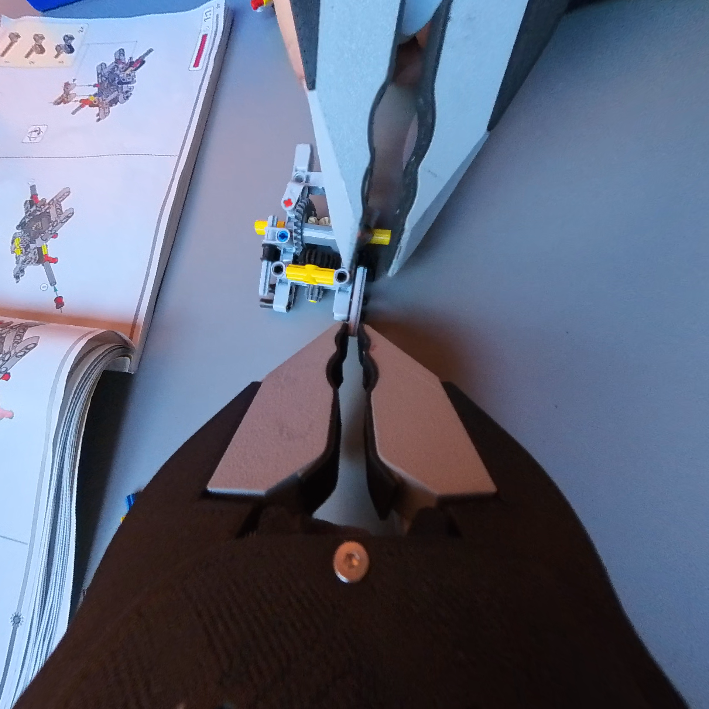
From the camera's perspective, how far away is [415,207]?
0.396 feet

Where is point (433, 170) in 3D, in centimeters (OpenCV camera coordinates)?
(3.1, -7.1, 11.5)

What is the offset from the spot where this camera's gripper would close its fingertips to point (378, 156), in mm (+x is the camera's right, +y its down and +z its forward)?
(15, -104, 26)

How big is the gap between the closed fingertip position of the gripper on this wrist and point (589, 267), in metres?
0.121

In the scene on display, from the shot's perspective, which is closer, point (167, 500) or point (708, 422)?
point (167, 500)

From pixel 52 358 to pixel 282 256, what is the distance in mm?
112

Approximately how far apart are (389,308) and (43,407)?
0.164m

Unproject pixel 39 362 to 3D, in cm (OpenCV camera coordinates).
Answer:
(-14.1, 0.4, 13.3)

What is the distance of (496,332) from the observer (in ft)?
0.481

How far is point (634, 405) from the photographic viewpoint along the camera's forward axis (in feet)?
0.433

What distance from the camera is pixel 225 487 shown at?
0.214 feet

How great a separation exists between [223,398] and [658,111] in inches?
11.12

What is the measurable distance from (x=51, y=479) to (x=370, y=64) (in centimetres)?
20.8

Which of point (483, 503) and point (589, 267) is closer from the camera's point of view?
point (483, 503)

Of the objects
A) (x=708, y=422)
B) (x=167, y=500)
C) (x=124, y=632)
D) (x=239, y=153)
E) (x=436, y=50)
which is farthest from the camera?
(x=239, y=153)

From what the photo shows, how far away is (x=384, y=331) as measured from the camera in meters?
0.154

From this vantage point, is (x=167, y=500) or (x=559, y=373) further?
(x=559, y=373)

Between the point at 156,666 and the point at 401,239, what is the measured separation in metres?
0.135

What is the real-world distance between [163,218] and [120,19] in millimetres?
198

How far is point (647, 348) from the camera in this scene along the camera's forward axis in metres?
0.137

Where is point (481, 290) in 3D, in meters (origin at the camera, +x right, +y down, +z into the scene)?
(0.065, -0.033, 0.152)

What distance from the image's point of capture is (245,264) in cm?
17.2

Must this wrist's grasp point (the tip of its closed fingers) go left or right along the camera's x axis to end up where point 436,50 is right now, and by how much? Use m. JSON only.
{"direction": "right", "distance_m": 0.027}

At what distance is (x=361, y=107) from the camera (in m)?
0.104

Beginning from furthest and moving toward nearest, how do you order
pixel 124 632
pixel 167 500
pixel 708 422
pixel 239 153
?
pixel 239 153 → pixel 708 422 → pixel 167 500 → pixel 124 632

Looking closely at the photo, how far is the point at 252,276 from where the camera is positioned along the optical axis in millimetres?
170

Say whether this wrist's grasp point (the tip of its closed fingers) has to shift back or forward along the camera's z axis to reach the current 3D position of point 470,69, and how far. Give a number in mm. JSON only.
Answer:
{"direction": "back", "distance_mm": 51}
